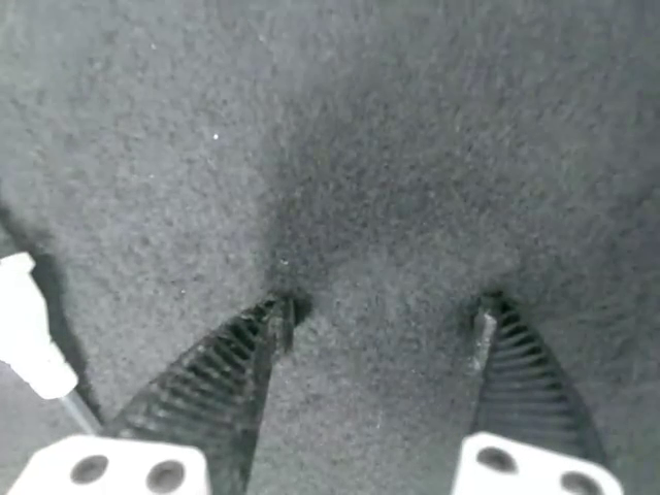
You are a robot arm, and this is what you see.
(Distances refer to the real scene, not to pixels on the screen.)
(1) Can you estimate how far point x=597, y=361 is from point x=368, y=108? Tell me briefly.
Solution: Approximately 8.5 cm.
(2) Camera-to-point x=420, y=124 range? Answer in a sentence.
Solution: It's about 9.2 cm away.
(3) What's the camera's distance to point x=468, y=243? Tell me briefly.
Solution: 10.4 cm.
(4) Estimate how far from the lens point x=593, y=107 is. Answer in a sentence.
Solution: It's about 8.9 cm away.
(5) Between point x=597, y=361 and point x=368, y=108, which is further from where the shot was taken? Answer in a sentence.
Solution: Point x=597, y=361 sits farther back.
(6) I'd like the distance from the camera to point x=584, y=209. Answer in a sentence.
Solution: It's 9.8 cm away.
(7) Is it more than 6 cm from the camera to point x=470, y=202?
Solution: Yes.
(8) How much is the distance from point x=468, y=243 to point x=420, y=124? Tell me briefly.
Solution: Somewhere around 2.9 cm.
